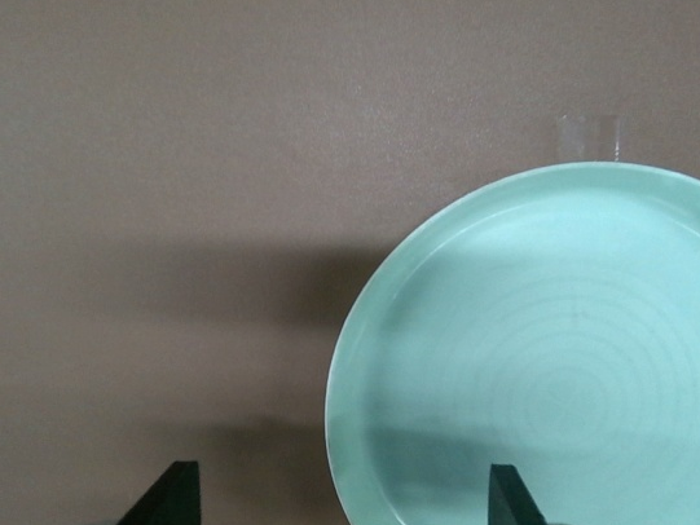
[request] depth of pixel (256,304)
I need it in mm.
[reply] The camera is 195mm from pixel (256,304).
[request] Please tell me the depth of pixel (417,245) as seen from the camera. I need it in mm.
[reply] The camera is 175mm from pixel (417,245).
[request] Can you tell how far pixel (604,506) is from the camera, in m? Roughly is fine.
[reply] It's roughly 0.19m from the lens.
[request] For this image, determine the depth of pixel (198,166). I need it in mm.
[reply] Somewhere near 191mm.
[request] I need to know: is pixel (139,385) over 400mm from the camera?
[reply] no
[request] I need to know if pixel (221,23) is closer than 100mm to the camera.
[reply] no
